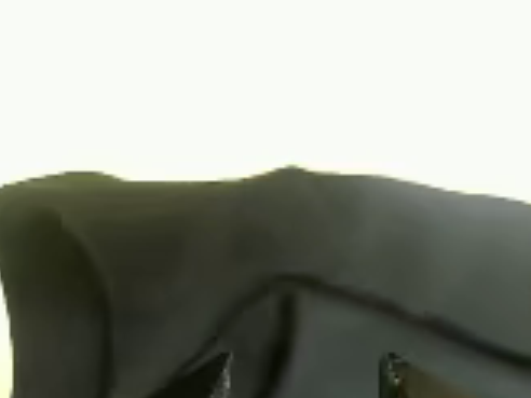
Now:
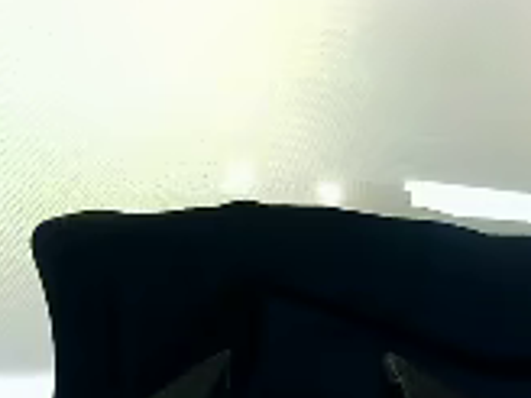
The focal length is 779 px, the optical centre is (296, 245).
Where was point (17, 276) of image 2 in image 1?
out of view
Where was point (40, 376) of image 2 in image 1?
out of view
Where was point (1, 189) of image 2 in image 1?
out of view
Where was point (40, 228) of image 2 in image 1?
out of view
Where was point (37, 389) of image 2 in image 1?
out of view
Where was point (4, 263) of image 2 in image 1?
out of view
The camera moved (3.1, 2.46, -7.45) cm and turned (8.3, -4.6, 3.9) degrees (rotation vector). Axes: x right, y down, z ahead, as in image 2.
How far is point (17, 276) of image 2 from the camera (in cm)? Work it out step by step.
In image 1: out of view, so can't triangulate
Depth by eye: about 27.0 cm
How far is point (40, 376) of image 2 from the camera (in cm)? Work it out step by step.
In image 1: out of view, so can't triangulate
Depth by eye: about 28.5 cm
